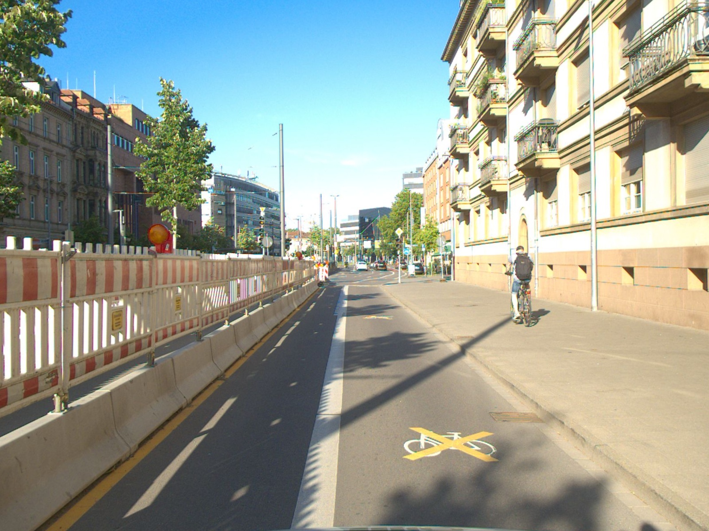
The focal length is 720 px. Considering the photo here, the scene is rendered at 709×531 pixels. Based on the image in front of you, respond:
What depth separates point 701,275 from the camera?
1426 cm

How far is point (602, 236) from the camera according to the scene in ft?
63.9

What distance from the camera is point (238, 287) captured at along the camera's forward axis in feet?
40.2

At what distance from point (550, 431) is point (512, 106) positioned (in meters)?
25.4

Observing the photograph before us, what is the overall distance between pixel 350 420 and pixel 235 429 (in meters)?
1.14

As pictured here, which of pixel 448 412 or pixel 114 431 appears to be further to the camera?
pixel 448 412

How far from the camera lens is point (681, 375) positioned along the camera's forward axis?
881cm

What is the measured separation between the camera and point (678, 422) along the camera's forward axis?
6517 millimetres

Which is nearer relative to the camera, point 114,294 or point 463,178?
point 114,294

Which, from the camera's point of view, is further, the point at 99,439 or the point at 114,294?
the point at 114,294

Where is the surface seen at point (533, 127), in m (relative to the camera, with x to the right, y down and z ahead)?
(5.92, -4.35, 23.49)

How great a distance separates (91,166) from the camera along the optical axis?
3074 inches

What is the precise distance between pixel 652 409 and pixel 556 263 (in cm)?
1756

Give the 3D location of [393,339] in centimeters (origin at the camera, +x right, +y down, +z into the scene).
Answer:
(79, 141, 1433)

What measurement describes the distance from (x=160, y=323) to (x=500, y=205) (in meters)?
27.8

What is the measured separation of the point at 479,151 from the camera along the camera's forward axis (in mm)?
38439

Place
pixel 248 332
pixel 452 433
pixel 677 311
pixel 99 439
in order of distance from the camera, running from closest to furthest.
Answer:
pixel 99 439 → pixel 452 433 → pixel 248 332 → pixel 677 311

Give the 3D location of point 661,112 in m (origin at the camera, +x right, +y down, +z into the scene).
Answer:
(6.48, -3.09, 14.97)

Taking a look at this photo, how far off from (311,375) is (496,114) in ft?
77.7

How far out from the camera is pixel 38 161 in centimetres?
6583

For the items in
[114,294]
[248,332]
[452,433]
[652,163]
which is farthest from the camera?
[652,163]

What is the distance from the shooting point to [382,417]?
7315mm

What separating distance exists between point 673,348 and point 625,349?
74 cm
